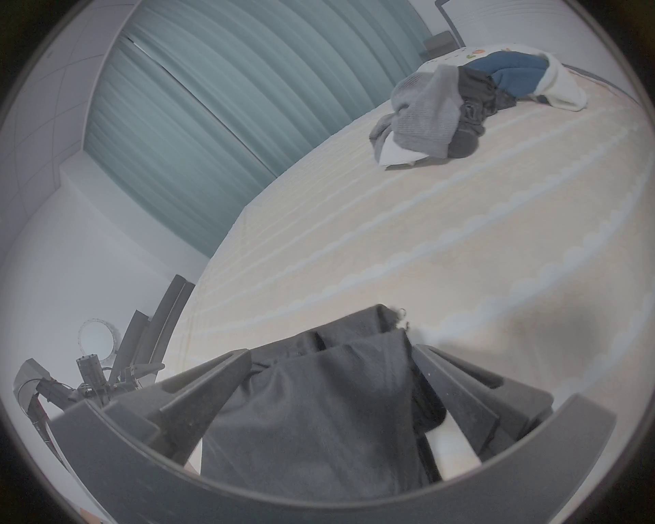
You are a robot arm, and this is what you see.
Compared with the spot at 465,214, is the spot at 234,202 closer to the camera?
no
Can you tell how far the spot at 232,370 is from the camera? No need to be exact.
approximately 0.07 m
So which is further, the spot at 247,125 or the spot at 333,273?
the spot at 247,125
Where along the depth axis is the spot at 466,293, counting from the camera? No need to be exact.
approximately 0.11 m
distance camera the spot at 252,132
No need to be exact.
approximately 1.15 m
